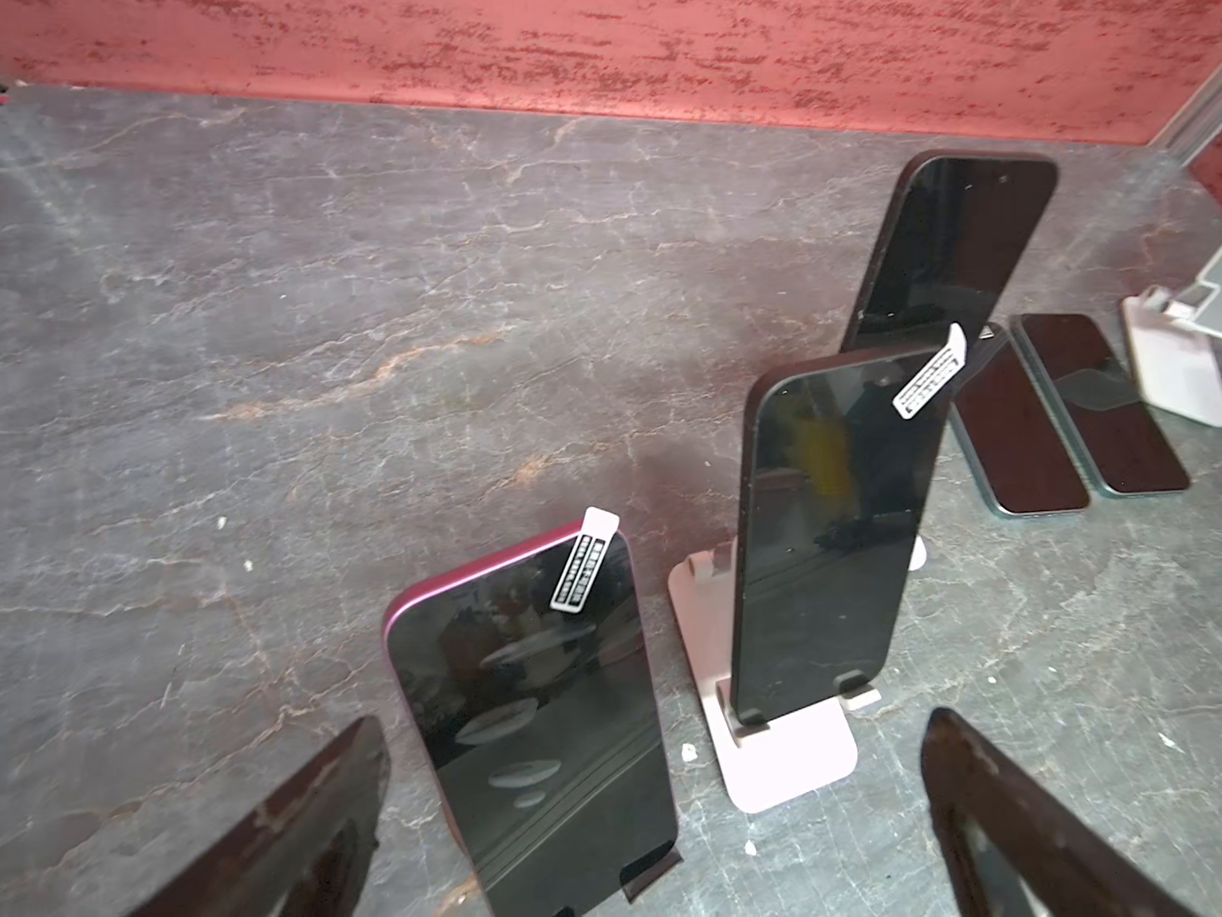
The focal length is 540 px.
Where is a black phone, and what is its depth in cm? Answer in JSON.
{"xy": [1125, 453], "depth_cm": 37.0}
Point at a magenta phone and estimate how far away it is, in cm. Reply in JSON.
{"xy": [524, 682], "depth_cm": 16.0}
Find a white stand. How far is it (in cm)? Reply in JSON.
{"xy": [784, 759], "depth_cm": 25.0}
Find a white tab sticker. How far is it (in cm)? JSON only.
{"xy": [933, 376], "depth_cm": 16.5}
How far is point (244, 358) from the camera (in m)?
0.33
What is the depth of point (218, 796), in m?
0.22
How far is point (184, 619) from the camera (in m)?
0.25
